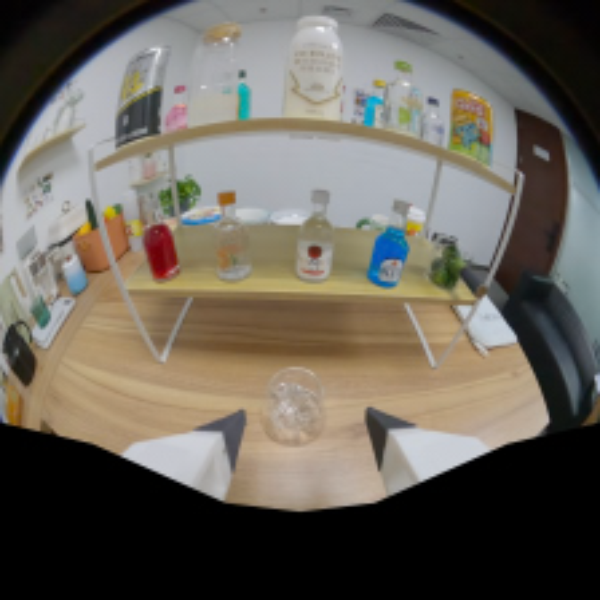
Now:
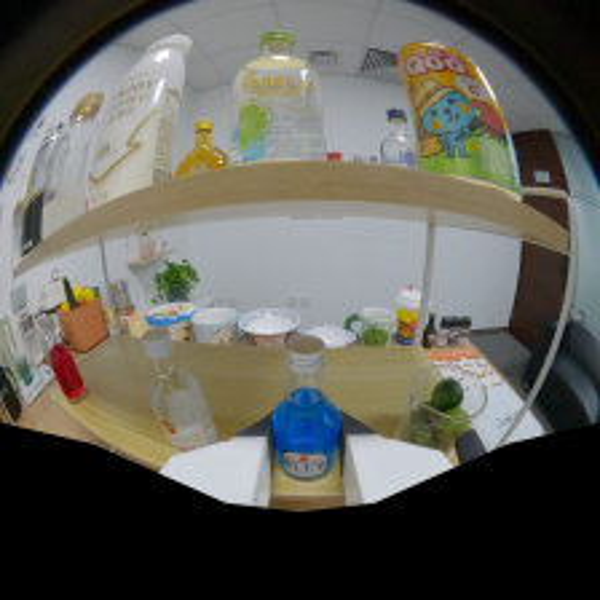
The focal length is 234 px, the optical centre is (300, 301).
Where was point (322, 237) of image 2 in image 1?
[320, 156]
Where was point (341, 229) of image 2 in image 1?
[338, 150]
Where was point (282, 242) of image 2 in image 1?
[280, 158]
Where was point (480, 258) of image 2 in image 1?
[469, 199]
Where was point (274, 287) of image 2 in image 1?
[269, 201]
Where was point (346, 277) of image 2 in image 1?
[340, 194]
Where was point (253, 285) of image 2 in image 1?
[248, 198]
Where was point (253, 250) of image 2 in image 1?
[250, 165]
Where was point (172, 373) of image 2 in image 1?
[324, 216]
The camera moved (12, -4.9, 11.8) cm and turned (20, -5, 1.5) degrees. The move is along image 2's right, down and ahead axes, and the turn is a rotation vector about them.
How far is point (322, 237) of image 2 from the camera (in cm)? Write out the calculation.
Same point in image 1: (320, 156)
Lens distortion: too large to triangulate
Depth ≈ 186.0 cm
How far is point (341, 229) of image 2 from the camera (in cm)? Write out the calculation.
Same point in image 1: (338, 150)
Lens distortion: too large to triangulate
Depth ≈ 182.7 cm
